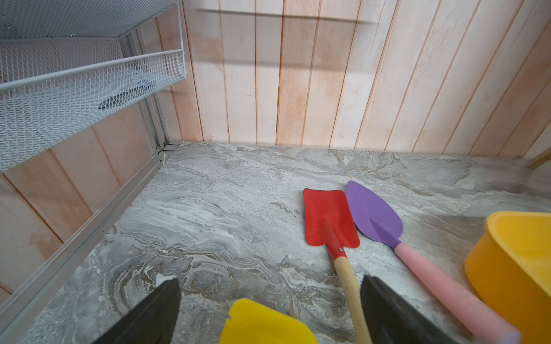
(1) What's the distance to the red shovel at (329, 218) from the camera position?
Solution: About 265 millimeters
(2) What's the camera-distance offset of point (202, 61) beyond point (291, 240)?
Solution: About 139 millimeters
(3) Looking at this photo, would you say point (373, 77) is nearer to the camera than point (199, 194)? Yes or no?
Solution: No
